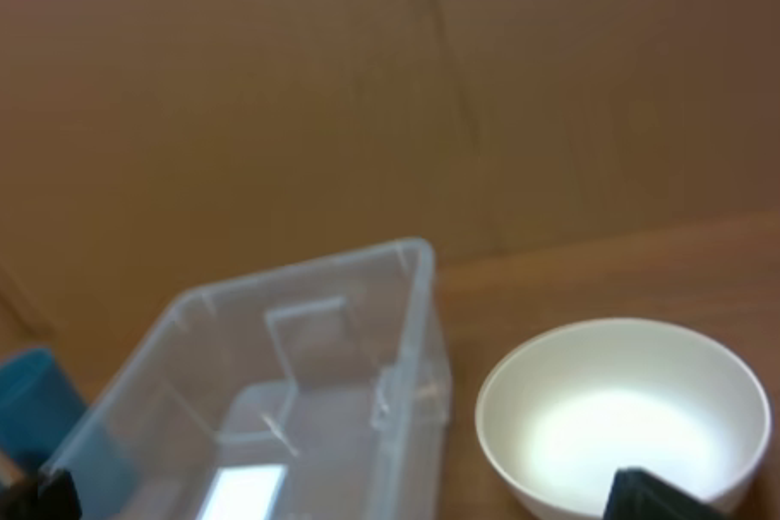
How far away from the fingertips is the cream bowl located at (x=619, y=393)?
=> approx. 38.6 centimetres
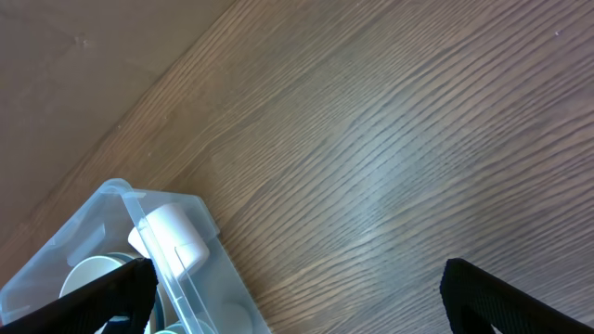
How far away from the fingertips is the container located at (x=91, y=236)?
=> approx. 39.7 centimetres
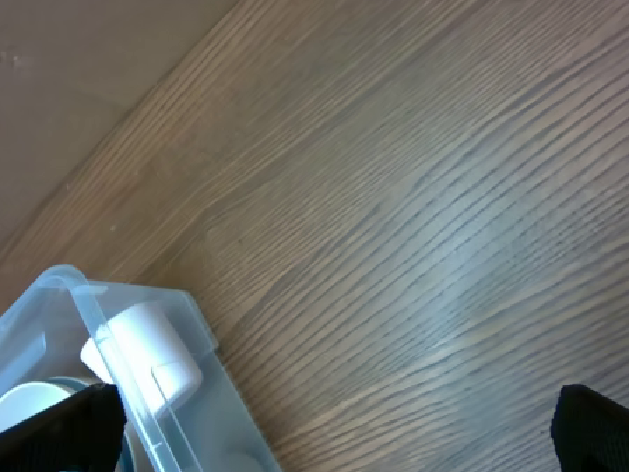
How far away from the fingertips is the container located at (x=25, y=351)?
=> approx. 39.6 centimetres
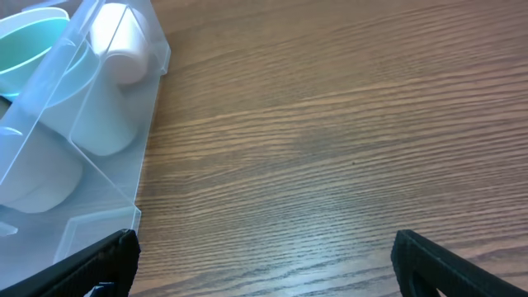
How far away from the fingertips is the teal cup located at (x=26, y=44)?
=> approx. 44.5 centimetres
